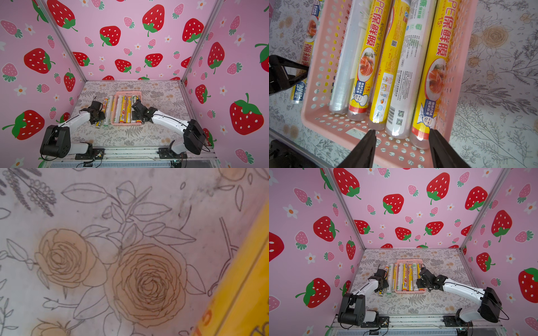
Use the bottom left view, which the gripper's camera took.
Work out whether the surface at (195,273) or the surface at (4,310) is the more distant one. -> surface at (4,310)
Find the depth of the surface at (195,287). (Unit: cm) Number only. -> 10.5
The surface at (66,227) — depth in cm? Number only. -> 11.8
How far are the surface at (148,174) and the surface at (66,227) from each other in cm? Number only. -> 4.4
how far is the surface at (190,310) from the surface at (4,310) in real life
(Unit: cm) Number only. -> 9.0
Say the depth of the surface at (148,174). (Unit: cm) Number only. -> 10.5
